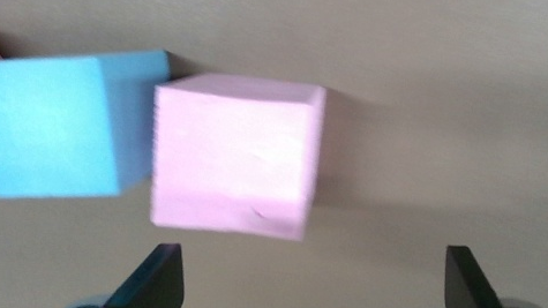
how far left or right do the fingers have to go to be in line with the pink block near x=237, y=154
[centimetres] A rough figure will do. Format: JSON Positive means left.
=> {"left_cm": 3}
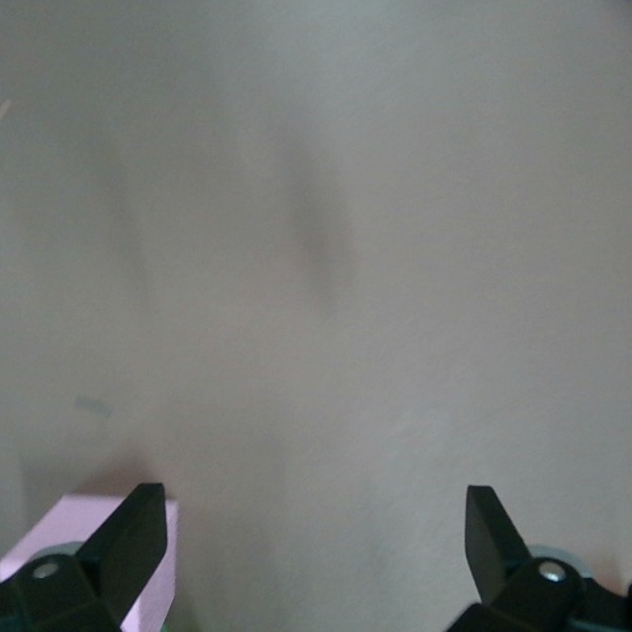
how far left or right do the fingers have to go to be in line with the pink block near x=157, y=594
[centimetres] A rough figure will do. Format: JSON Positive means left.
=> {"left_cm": 9}
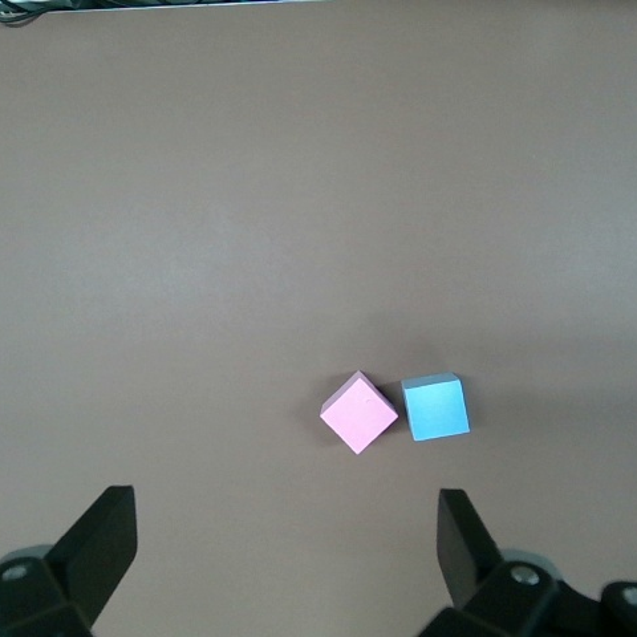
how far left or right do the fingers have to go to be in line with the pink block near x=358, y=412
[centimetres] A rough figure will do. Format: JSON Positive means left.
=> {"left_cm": -5}
